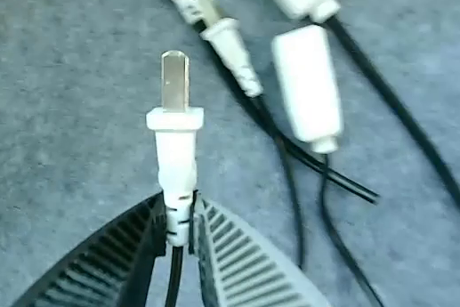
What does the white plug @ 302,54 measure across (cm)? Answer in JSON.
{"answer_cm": 2.3}
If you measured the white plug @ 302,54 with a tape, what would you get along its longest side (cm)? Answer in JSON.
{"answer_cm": 5.6}
